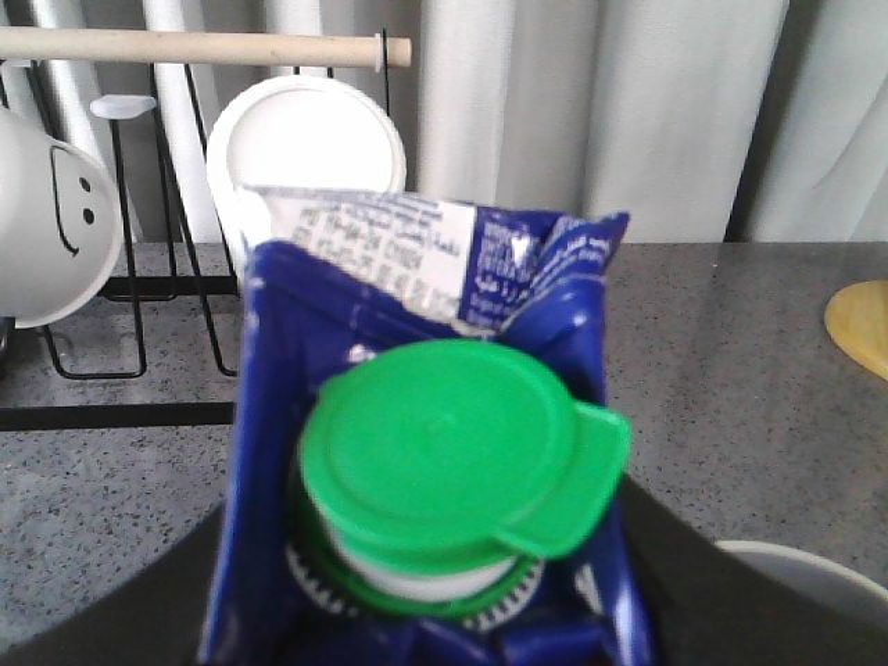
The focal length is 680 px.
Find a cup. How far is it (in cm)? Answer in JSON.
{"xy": [60, 211], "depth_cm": 27.2}
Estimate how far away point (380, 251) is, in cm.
8.9
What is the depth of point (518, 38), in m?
0.455
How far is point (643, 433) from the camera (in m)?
0.354
